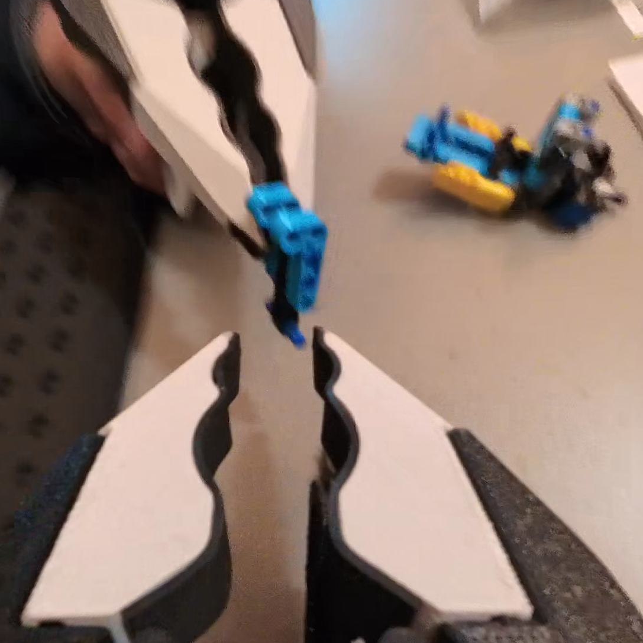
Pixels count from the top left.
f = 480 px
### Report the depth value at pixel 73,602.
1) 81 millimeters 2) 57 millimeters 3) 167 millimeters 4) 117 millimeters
2

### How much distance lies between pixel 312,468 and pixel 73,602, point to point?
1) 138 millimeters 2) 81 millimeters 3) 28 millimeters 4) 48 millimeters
1

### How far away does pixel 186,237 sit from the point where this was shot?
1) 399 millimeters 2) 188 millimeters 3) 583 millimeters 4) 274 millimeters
4

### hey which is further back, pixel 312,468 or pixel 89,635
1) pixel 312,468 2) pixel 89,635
1

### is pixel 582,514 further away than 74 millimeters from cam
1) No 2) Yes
2

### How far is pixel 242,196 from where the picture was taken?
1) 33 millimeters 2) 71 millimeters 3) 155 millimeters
3

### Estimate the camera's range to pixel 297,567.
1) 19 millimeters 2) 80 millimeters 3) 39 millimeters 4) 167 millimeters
4

